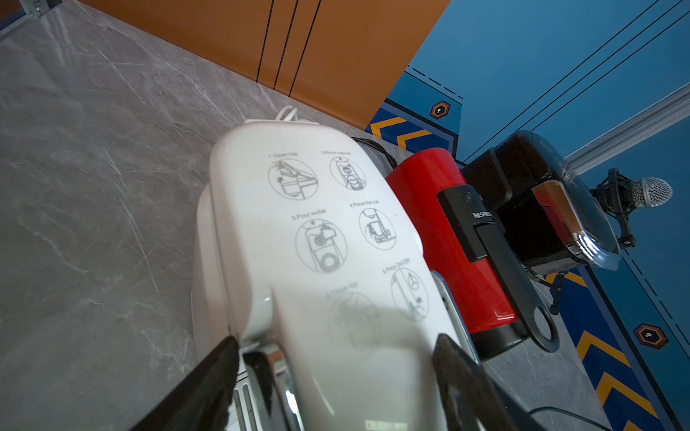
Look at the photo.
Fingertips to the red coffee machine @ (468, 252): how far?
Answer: approx. 177 mm
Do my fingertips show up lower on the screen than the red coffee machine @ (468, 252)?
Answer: yes
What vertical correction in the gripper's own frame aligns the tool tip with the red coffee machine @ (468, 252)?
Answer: down by 44 mm
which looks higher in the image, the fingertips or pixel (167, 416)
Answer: the fingertips
